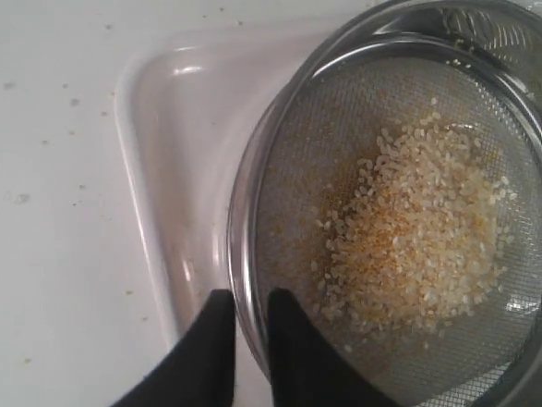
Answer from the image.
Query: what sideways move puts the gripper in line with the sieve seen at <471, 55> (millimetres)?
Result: right 110
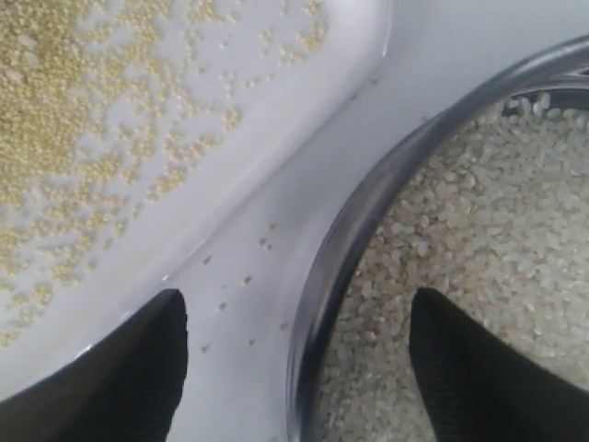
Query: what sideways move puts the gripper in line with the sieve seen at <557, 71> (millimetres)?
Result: right 86
